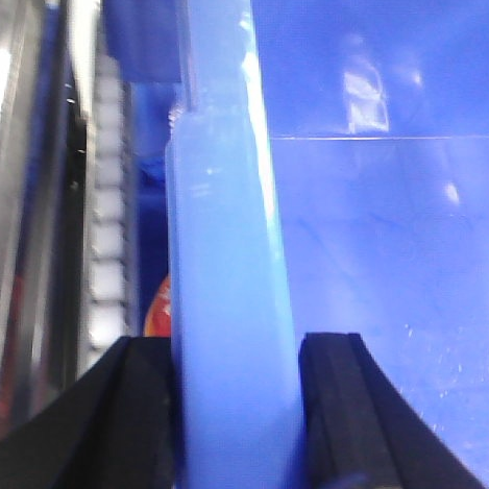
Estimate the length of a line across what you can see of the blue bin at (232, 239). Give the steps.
True size ≈ 2.1 cm
Opposite edges: (170, 244), (280, 236)
Size in the image = √((280 - 170)² + (244 - 236)²) = 110 px
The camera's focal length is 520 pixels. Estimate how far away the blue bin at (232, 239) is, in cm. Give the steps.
Distance from the camera = focal length × true size / size in the image = 520 × 2.1 / 110 = 9.9 cm
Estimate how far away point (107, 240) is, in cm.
41.9
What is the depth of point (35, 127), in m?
0.458
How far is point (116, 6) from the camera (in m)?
0.416
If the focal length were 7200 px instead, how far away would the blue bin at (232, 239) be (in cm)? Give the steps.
Distance from the camera = focal length × true size / size in the image = 7200 × 2.1 / 110 = 137.5 cm
